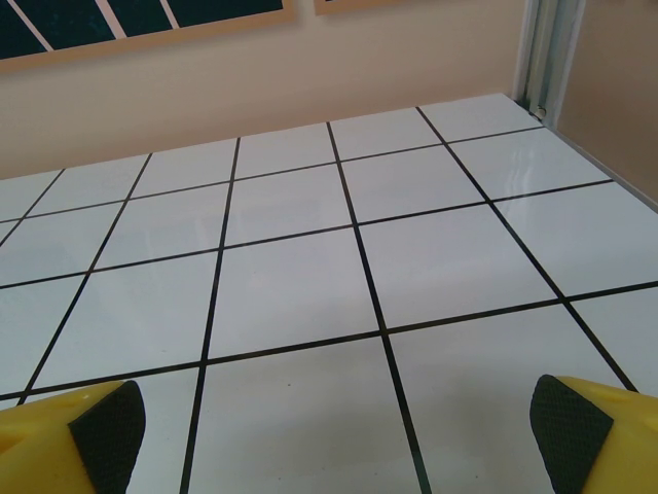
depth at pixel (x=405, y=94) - 462 mm
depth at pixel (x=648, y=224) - 257 mm
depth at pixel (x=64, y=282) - 293 mm
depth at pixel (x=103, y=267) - 301 mm
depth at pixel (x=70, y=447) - 70 mm
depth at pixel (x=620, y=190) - 288 mm
